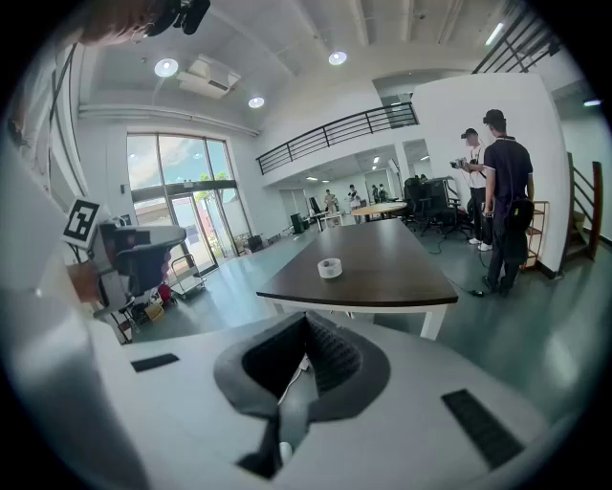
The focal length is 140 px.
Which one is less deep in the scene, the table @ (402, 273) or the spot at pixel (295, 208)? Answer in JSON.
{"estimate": "table @ (402, 273)"}
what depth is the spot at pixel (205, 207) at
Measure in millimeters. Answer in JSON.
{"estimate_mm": 4126}
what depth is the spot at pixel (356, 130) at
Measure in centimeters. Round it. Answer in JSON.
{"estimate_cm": 407}
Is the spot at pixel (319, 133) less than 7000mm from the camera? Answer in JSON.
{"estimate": true}
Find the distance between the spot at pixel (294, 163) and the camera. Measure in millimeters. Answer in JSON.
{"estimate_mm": 5168}
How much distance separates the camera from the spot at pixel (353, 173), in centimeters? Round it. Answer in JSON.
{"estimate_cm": 648}
